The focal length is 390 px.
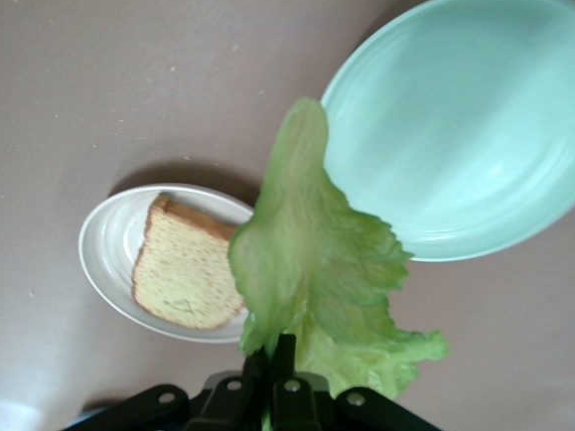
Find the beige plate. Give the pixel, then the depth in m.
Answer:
(104, 245), 0.351 m

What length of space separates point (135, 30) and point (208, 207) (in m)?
0.14

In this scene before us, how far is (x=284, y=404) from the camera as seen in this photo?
0.11m

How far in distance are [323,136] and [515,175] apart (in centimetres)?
21.7

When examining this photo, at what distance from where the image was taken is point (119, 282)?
0.38 metres

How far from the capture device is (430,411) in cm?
52.1

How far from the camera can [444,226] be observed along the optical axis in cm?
31.5

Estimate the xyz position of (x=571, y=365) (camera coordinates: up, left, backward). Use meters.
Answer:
(-0.175, -0.329, -0.430)

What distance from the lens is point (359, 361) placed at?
0.15 meters

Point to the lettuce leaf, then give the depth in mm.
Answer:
(313, 276), 138 mm

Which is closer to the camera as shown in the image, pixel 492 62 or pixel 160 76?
pixel 492 62

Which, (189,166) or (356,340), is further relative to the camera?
(189,166)

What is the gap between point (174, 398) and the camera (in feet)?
0.36

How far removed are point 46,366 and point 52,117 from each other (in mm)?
400

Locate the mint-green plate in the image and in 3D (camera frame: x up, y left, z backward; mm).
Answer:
(477, 126), at (62, -133, -264)

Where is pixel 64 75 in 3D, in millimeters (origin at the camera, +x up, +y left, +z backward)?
(99, 158, -276)

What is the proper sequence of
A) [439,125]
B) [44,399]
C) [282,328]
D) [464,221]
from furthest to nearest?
1. [44,399]
2. [464,221]
3. [439,125]
4. [282,328]

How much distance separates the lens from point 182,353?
481 millimetres

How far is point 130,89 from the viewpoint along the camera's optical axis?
0.910 feet

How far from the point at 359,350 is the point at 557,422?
1.809ft
